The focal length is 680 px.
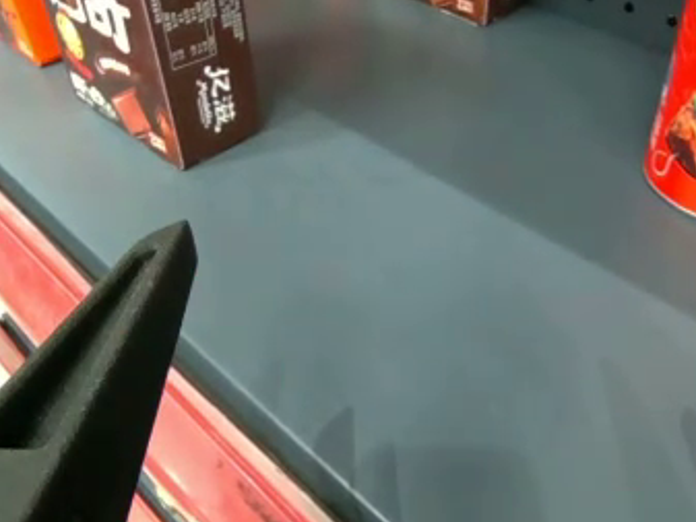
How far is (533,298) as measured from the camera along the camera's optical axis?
0.259m

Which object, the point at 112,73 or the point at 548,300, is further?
the point at 112,73

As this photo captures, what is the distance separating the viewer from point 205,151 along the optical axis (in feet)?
1.075

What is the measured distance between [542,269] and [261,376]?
0.119m

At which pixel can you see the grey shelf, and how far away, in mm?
(473, 372), 235 mm

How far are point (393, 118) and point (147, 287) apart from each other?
0.860 feet

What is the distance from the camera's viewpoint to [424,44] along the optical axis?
1.330 feet

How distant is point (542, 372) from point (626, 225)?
9.0 centimetres

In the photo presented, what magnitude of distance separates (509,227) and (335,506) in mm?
142

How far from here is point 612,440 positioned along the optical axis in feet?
0.679

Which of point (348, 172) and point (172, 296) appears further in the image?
point (348, 172)

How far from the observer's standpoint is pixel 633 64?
1.221ft

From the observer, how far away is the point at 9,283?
13.18 inches

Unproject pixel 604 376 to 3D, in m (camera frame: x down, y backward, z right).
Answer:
(0.040, -0.226, 0.089)

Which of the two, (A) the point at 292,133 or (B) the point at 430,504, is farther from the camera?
(A) the point at 292,133

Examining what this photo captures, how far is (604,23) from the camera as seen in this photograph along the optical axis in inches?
15.64

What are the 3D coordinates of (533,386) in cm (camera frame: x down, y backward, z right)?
(4.4, -22.7, 6.5)

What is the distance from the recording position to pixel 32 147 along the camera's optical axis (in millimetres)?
341
